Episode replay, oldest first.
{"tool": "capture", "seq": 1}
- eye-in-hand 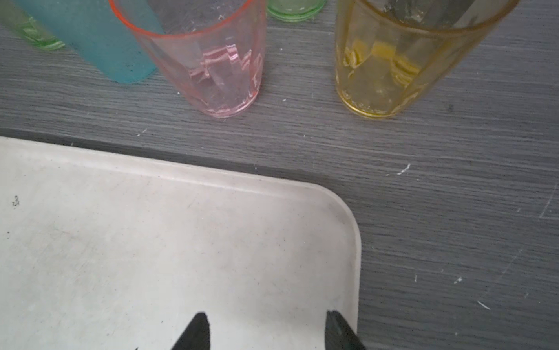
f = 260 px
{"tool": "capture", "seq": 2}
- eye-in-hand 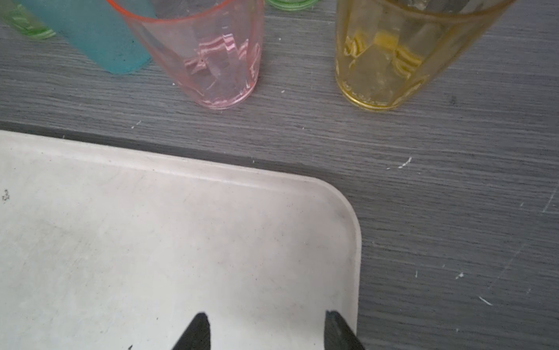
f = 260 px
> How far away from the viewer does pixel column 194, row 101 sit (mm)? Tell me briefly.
Its depth is about 201 millimetres.
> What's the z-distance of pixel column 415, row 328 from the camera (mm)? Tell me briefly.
Pixel column 415, row 328 sits about 157 millimetres away.
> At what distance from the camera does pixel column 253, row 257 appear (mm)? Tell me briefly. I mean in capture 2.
172 millimetres from the camera.
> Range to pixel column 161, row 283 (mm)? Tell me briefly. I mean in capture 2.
Its depth is about 170 millimetres.
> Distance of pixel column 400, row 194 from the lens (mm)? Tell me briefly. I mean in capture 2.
179 millimetres.
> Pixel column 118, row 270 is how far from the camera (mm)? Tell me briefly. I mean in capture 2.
It's 174 millimetres away.
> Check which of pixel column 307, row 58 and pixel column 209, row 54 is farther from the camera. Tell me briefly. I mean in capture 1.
Pixel column 307, row 58, by depth.
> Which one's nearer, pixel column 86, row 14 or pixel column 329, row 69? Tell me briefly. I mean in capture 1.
Pixel column 86, row 14, it seems.
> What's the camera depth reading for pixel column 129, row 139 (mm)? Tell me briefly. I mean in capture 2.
202 millimetres from the camera.
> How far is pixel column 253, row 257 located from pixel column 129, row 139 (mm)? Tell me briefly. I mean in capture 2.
~128 millimetres
